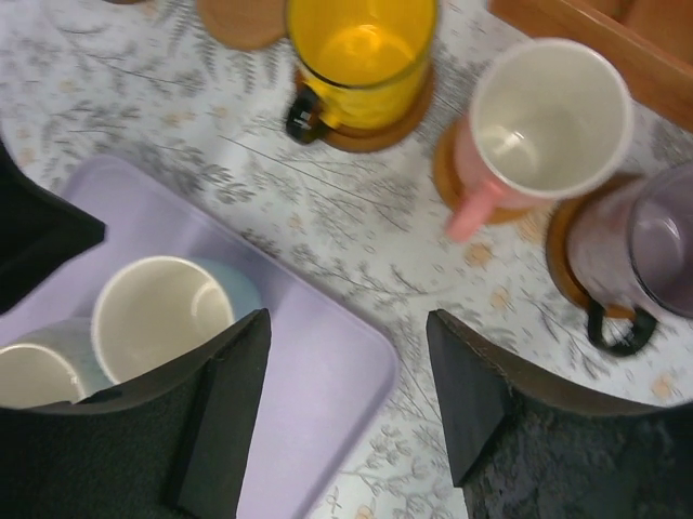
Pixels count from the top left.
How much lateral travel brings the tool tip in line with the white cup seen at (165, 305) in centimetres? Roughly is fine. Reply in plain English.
Taken left-right from the claw, the white cup seen at (165, 305) is located 13 cm to the left.
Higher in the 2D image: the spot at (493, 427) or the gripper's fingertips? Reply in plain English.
In the 2D image, the gripper's fingertips appear higher than the spot at (493, 427).
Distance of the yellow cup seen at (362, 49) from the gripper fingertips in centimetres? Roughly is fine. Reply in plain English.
Measured at the fingertips, my distance to the yellow cup seen at (362, 49) is 25 cm.
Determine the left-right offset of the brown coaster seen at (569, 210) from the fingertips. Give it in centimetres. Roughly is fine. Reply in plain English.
The off-center distance of the brown coaster seen at (569, 210) from the gripper centerline is 16 cm to the right.
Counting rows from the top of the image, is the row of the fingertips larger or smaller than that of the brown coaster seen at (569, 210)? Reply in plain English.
The row number is larger for the fingertips.
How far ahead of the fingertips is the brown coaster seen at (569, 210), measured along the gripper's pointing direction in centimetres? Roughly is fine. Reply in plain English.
The along-axis distance from the fingertips to the brown coaster seen at (569, 210) works out to 15 cm.
